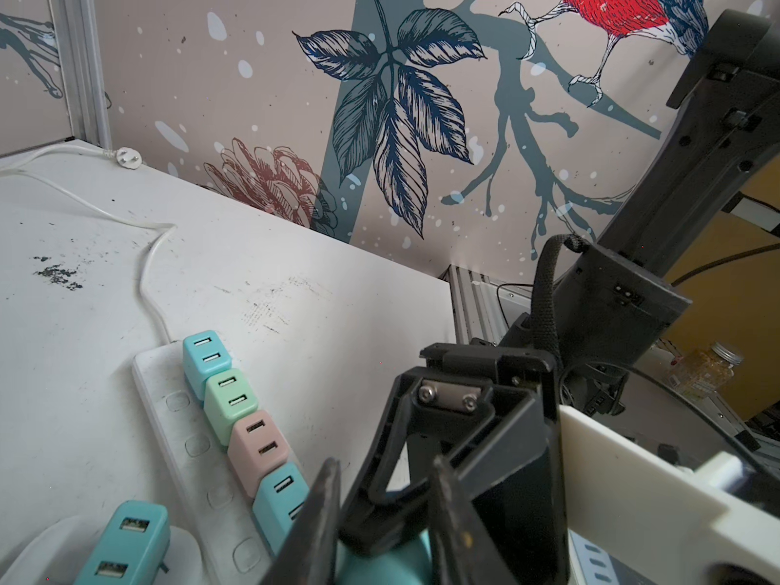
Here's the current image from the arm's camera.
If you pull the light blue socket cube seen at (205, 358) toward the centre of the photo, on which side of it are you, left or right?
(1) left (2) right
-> (2)
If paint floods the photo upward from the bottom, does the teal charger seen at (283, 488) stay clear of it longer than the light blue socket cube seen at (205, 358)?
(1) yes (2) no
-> (2)
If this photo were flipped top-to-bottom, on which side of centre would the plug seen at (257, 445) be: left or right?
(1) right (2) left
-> (2)
